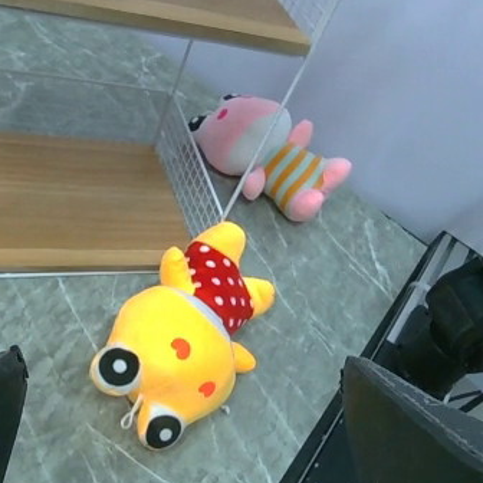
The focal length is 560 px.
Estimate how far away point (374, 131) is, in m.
0.778
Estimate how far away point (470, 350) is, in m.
0.496
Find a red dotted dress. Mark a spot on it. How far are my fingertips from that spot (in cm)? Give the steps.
Where the fingertips would meet: pixel (182, 366), depth ≈ 14.9 cm
Red dotted dress: pixel (217, 281), depth ≈ 49.5 cm
Forward = object depth - fingertip depth = 49.5 - 14.9 = 34.6 cm
Right of the fingertips ≈ 1.7 cm
Down from the fingertips ≈ -3.4 cm
Distance = sqrt(forward^2 + right^2 + down^2) = sqrt(34.6^2 + 1.7^2 + (-3.4)^2) = 34.8 cm
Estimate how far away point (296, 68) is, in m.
0.791
